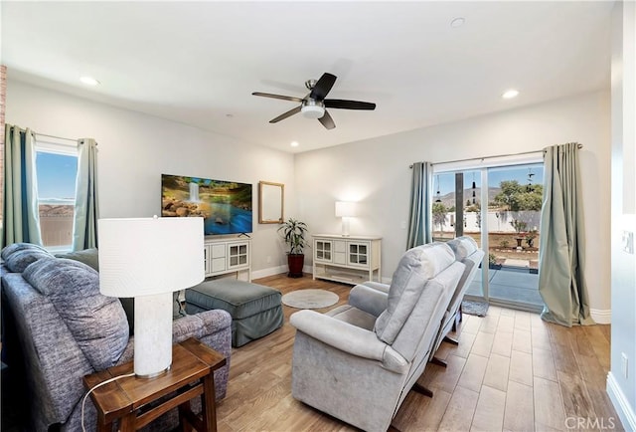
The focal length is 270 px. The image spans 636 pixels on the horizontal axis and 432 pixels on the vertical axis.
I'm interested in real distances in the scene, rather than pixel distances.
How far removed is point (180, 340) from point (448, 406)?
1793 mm

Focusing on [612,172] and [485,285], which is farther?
[485,285]

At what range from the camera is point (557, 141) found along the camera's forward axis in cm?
341

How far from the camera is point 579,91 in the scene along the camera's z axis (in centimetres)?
317

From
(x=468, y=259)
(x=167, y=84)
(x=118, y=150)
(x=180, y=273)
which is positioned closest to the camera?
(x=180, y=273)

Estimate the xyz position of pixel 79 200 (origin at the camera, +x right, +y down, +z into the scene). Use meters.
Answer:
(-2.83, -0.18, 3.25)

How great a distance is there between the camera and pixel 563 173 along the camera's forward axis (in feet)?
10.8

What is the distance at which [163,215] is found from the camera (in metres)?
3.86

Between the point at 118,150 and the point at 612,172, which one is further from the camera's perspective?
the point at 118,150

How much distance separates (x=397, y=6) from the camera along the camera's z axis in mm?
1884

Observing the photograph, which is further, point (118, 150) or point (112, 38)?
point (118, 150)

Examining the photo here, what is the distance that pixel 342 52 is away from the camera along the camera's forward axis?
2.41 meters

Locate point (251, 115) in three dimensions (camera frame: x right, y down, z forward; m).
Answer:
(-0.95, -1.43, 3.92)

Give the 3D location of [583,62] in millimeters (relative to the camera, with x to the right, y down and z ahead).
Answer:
(2497, -1442, 2568)

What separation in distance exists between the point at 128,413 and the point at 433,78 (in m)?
3.45

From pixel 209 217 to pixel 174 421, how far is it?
3205mm

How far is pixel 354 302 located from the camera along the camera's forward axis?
2412mm

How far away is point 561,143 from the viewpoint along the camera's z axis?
3.38 m

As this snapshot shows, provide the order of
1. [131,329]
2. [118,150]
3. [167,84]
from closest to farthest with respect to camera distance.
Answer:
1. [131,329]
2. [167,84]
3. [118,150]

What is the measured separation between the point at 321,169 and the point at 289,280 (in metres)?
2.36

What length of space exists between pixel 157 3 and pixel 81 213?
261 cm

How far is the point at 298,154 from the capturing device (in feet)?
20.2

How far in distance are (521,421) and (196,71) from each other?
12.6ft
